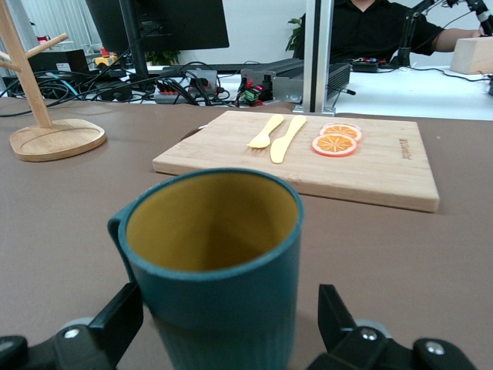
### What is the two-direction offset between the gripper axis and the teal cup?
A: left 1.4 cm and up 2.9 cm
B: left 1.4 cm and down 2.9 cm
A

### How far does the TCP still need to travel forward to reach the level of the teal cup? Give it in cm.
1.9 cm

